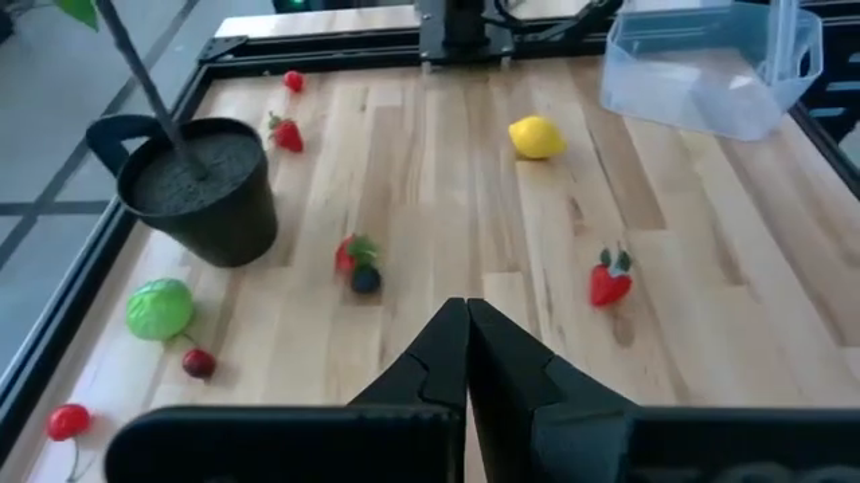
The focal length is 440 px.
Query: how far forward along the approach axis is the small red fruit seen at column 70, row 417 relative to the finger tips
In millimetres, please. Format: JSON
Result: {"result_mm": 155}
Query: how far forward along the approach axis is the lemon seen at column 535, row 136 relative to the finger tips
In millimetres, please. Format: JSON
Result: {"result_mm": 360}
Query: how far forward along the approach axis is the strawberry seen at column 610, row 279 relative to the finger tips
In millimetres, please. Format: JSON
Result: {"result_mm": 218}
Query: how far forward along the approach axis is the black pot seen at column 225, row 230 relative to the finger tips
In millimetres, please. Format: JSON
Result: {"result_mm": 242}
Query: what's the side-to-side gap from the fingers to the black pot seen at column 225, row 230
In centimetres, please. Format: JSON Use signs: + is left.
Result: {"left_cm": 18.3}
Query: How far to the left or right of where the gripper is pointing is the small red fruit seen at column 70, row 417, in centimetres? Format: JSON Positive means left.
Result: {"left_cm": 27.6}
